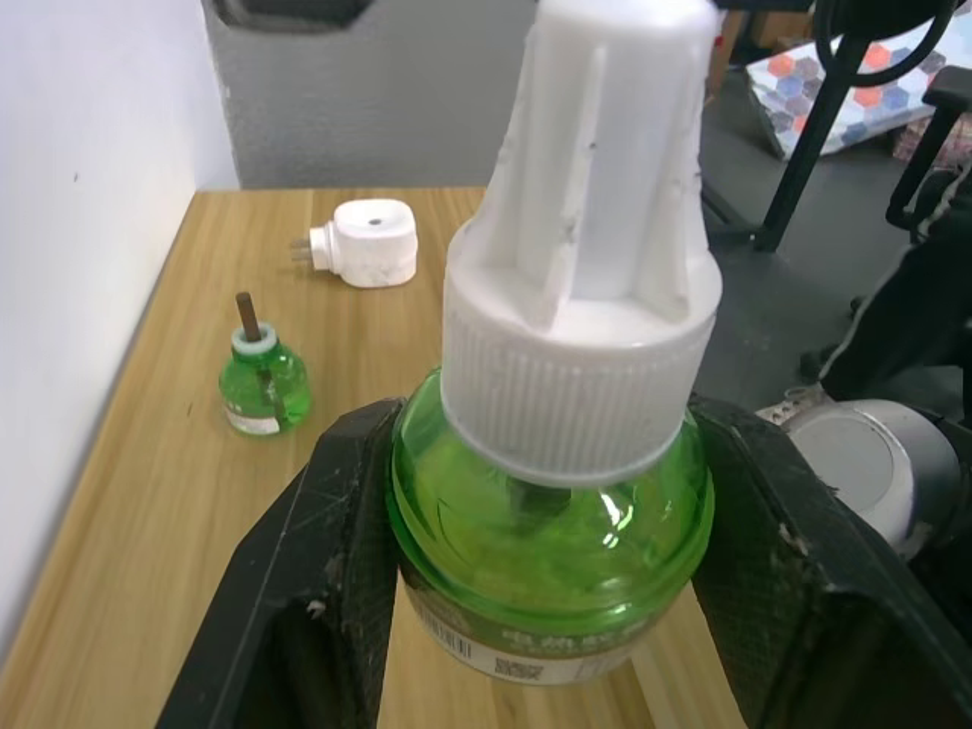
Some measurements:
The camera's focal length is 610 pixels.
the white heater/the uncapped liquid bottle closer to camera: the uncapped liquid bottle
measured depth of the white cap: 2.2 inches
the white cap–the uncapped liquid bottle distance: 9.9 inches
